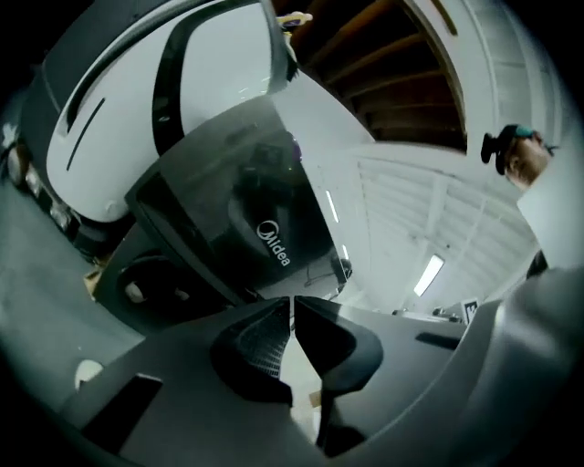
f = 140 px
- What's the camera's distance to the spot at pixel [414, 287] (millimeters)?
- 2401 millimeters
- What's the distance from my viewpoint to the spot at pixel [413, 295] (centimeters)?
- 252.1 centimeters
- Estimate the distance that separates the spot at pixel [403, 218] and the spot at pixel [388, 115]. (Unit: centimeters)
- 173.8 centimeters
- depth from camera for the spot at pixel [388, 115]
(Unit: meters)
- 1.111 meters
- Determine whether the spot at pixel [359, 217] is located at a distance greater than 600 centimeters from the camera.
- no
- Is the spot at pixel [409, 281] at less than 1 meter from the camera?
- no
